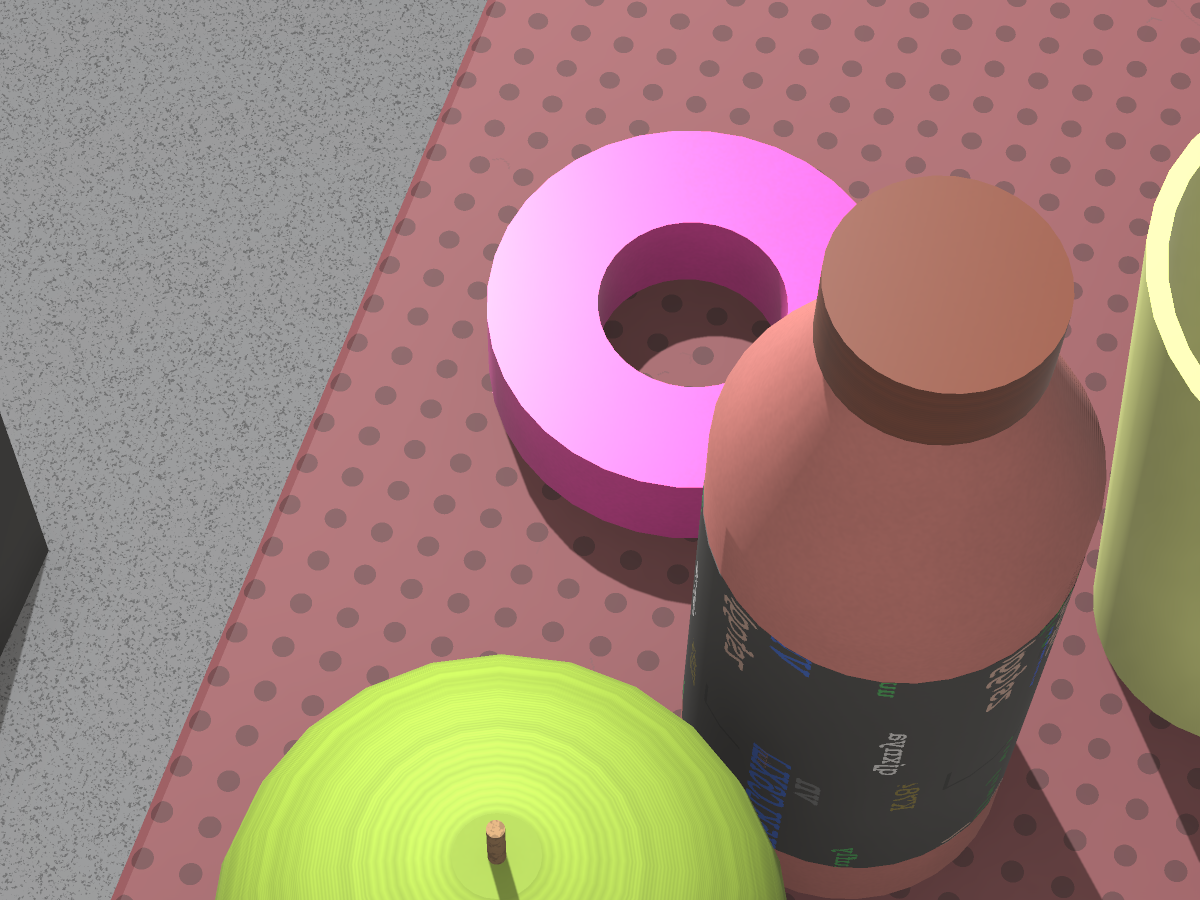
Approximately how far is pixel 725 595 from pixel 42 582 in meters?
0.944

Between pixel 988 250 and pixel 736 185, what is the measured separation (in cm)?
15.9

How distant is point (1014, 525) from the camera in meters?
0.371

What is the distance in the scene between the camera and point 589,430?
486 millimetres

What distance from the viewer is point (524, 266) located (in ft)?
1.642

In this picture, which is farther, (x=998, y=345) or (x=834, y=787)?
(x=834, y=787)

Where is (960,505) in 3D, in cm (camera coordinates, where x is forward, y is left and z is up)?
(36.6, -4.4, -0.7)

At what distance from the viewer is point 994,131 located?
53.7 cm

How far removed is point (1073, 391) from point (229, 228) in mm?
1043

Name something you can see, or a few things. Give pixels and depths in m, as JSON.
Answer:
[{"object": "bottle", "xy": [893, 535], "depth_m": 0.369}]

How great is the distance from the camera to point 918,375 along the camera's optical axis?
345mm

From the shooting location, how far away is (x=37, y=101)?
4.669 ft

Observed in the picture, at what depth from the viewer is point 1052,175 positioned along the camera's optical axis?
0.533 meters

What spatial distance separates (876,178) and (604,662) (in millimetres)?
106

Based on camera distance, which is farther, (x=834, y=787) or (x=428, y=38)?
(x=428, y=38)

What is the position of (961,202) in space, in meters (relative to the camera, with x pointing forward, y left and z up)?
(0.356, -0.043, 0.030)

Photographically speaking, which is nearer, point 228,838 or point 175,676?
point 228,838

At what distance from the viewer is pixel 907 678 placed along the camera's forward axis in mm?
390
